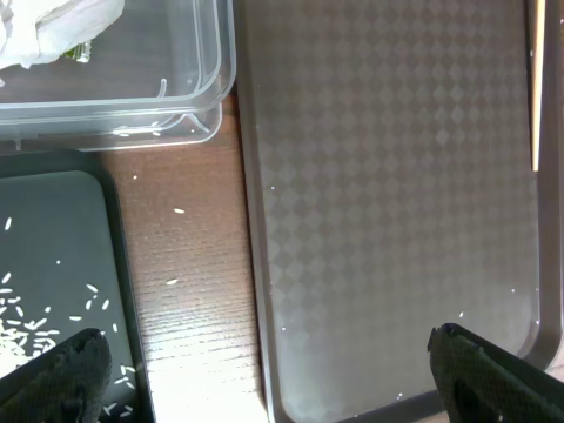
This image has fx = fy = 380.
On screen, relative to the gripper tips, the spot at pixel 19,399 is lower.
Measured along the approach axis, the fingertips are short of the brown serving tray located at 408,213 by 8 inches.
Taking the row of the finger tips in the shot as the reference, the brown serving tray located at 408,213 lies above it.
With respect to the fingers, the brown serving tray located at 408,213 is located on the right.
